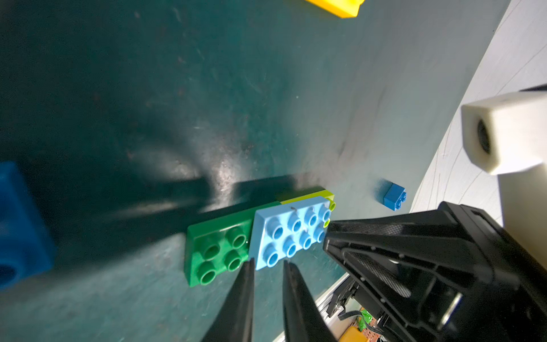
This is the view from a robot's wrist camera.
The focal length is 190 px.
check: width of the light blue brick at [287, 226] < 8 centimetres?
yep
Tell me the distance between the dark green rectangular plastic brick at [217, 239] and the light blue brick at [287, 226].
4.3 centimetres
